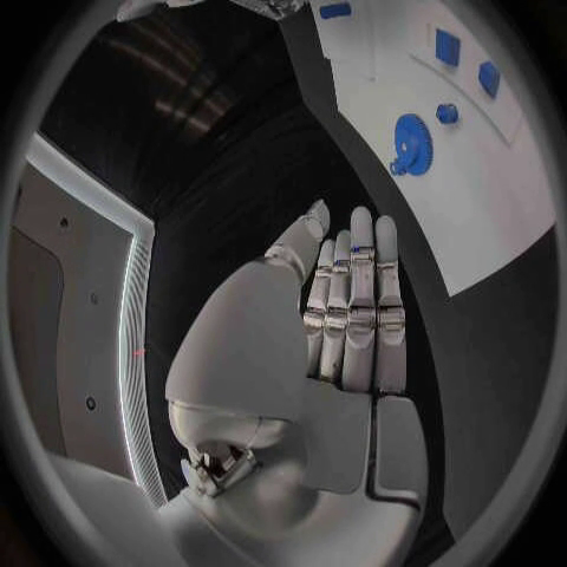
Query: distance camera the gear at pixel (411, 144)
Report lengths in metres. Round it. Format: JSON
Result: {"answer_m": 0.12}
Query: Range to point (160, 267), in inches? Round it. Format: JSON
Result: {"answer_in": 47}
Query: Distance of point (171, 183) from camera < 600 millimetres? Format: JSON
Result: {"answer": false}
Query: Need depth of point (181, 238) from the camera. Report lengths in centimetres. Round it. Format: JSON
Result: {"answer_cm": 118}
